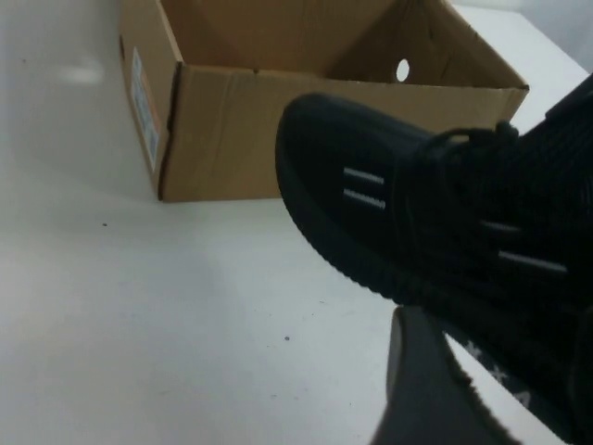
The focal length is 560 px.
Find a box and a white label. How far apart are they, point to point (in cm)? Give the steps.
Box: at (202, 95), depth: about 37.8 cm
White label: at (143, 101), depth: about 46.2 cm
Gap in the image plane: about 6.4 cm
Depth gap = 46.2 - 37.8 = 8.4 cm
Distance = sqrt(gap in the image plane^2 + depth gap^2) = sqrt(6.4^2 + 8.4^2) = 10.6 cm
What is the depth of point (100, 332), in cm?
35.8
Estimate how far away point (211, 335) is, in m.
0.379
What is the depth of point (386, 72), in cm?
66.9
